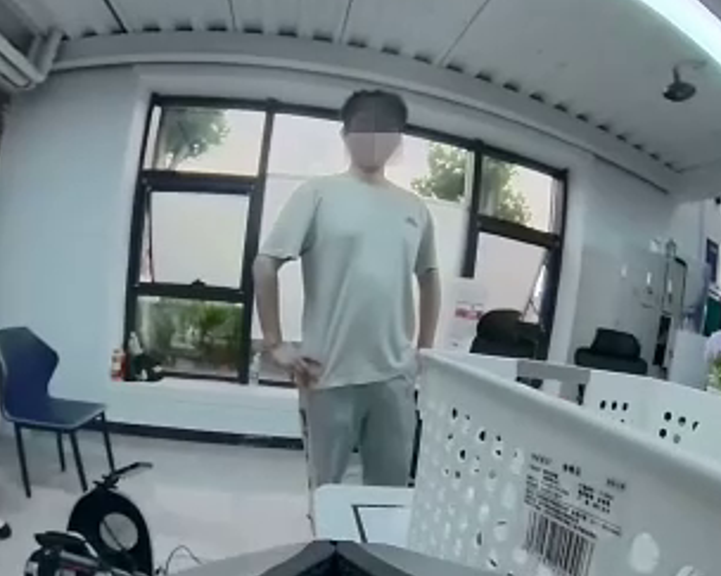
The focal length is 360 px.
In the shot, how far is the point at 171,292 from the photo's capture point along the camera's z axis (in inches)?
99.67

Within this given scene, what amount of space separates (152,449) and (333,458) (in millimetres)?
1601

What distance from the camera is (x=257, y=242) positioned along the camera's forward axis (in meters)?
2.602

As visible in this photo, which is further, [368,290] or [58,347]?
[58,347]

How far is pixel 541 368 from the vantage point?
10.87 inches

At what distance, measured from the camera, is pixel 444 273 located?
2.960 meters

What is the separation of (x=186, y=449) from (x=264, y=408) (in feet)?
1.997

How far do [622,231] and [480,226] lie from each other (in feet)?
4.575

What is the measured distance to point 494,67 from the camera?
2458 millimetres

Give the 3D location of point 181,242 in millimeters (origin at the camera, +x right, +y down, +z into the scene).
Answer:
(-1348, -385, 2582)

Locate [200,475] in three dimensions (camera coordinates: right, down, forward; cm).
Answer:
(-93.5, 106.9, 176.6)

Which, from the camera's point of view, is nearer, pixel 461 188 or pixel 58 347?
pixel 58 347

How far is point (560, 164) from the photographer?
10.162 ft

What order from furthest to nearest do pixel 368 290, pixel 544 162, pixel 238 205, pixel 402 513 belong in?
pixel 544 162
pixel 238 205
pixel 368 290
pixel 402 513

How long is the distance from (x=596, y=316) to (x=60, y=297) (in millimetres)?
3953

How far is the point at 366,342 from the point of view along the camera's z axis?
1108 mm

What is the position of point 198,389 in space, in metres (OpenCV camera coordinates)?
(-1.124, 0.677, 2.249)

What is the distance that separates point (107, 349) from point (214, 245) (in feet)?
3.570

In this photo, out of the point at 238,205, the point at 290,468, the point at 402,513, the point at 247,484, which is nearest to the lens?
the point at 402,513

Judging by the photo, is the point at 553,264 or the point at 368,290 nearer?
the point at 368,290

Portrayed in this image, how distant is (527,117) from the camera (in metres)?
2.693

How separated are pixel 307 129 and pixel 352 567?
3.024 meters

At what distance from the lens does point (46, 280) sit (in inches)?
78.58
